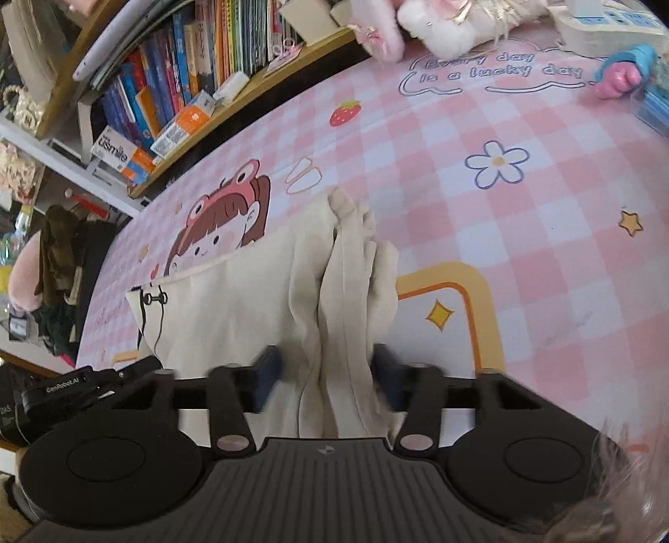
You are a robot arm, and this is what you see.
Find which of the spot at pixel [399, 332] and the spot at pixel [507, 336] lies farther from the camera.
The spot at pixel [399, 332].
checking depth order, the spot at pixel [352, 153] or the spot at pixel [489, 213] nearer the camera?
The spot at pixel [489, 213].
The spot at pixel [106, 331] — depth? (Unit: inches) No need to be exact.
About 19 in.
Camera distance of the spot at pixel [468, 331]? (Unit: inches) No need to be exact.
About 6 in.
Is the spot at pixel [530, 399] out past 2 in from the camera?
Yes.
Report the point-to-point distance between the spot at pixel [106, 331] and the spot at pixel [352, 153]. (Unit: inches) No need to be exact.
About 21 in.
